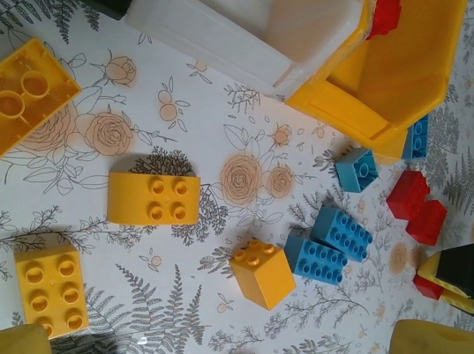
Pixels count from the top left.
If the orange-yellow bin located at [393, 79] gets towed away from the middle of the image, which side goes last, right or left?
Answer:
left
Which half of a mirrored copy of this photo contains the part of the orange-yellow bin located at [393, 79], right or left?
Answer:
left
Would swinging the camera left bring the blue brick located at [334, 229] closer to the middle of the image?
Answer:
no
